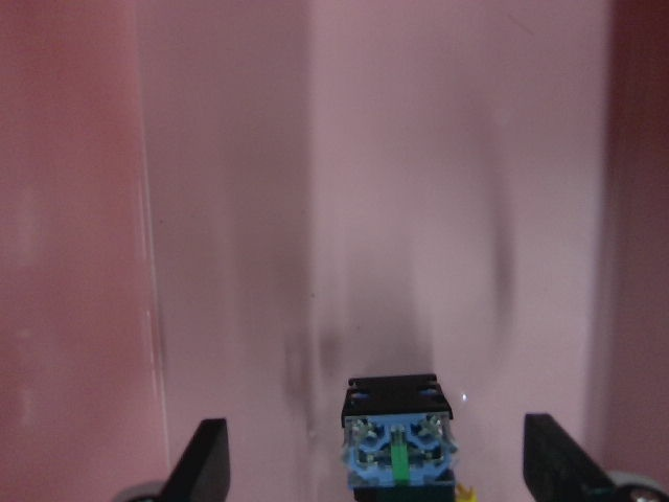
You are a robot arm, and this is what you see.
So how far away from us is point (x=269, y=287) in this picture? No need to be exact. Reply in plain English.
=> 0.17 meters or so.
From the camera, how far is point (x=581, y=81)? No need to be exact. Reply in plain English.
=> Maybe 0.16 meters.
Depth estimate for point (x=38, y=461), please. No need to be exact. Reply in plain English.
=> The depth is 0.12 meters.
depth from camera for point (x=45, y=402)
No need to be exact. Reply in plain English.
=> About 0.12 meters.
